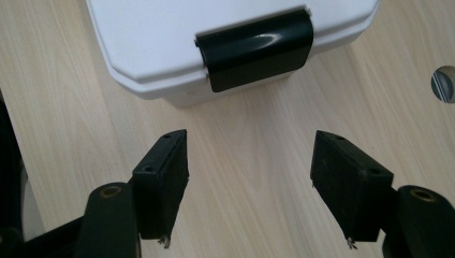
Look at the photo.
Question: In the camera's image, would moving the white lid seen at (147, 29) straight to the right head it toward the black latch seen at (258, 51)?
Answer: yes

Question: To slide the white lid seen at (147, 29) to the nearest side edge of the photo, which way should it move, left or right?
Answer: left

